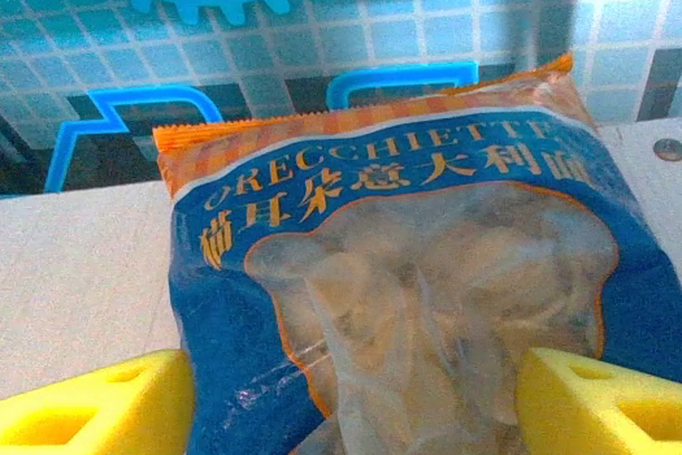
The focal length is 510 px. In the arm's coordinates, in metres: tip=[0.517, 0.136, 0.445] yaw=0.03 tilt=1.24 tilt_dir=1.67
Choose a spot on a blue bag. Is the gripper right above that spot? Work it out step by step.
Blue bag: at (409, 273)
Going straight down, the gripper lands at: (379, 430)
Error right in the picture ≈ 0.010 m
Error up in the picture ≈ 0.040 m
Picture right, in the arm's axes = (cos(yaw), sin(yaw)) = (cos(0.03), sin(0.03)) = (1.000, 0.030)
Picture up, in the arm's axes = (-sin(yaw), cos(yaw)) = (-0.030, 1.000)
Move = error right × picture right + error up × picture up = 0.010 × (1.000, 0.030) + 0.040 × (-0.030, 1.000) = (0.009, 0.040) m
New position = tip + move = (0.517, 0.136) + (0.009, 0.040) = (0.526, 0.176) m
Length of the move = √(0.009² + 0.040²) = 0.041 m
Lined up (within 0.02 m)? 0.041 ≥ 0.02, so no
